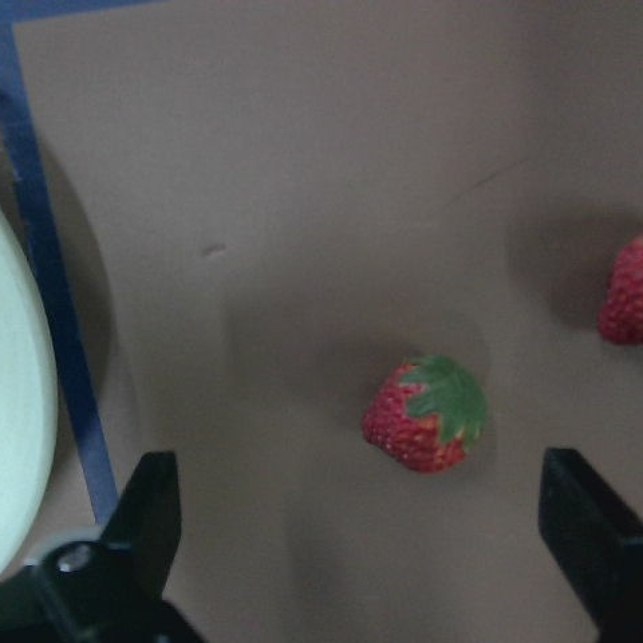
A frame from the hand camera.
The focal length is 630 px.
Gust hitting the strawberry at (423,415) on its outward-facing side: would it move right or left in the photo?
Options: right | left
left
Is it false that the strawberry at (423,415) sits left of the photo's centre?
Options: no | yes
yes
